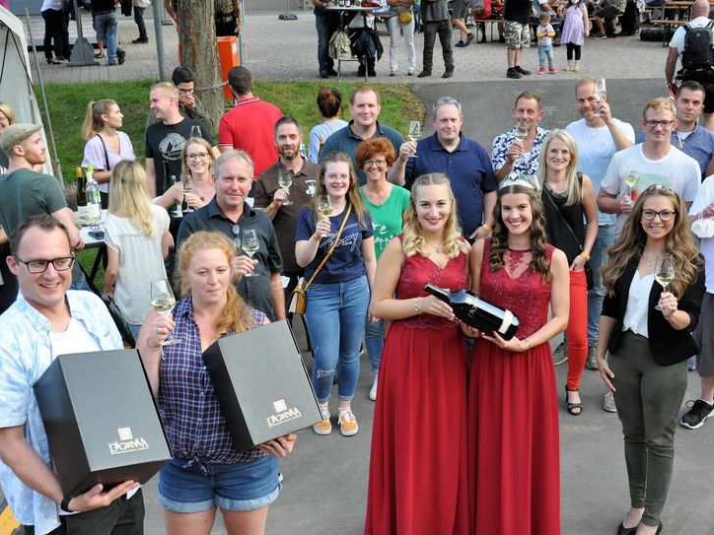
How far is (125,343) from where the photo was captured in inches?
229

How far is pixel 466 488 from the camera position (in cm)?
453

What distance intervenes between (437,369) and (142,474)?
6.12ft

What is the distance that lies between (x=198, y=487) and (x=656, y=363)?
2458mm

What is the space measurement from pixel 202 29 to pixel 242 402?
9.21 m

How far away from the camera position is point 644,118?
642cm

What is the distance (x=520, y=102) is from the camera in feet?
22.6

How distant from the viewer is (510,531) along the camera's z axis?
436 cm

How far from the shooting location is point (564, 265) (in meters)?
4.49

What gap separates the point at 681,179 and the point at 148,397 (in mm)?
4675

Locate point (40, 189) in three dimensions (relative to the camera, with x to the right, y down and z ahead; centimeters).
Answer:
(-211, -52, 573)

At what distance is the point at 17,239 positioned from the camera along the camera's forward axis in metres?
3.23

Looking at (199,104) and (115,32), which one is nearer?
(199,104)

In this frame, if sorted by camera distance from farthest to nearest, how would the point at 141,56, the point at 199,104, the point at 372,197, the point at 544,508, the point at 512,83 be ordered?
the point at 141,56 → the point at 512,83 → the point at 199,104 → the point at 372,197 → the point at 544,508

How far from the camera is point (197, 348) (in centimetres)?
364

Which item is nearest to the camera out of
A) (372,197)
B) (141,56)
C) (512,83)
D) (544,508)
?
(544,508)

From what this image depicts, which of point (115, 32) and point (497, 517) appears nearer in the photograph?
point (497, 517)

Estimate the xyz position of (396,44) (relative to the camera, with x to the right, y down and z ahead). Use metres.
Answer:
(0.72, -4.04, 15.52)

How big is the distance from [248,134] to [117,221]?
253cm

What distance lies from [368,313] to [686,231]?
7.54 ft

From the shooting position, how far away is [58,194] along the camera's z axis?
19.2 feet

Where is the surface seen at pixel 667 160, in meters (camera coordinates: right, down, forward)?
(2.32, -0.80, 6.38)
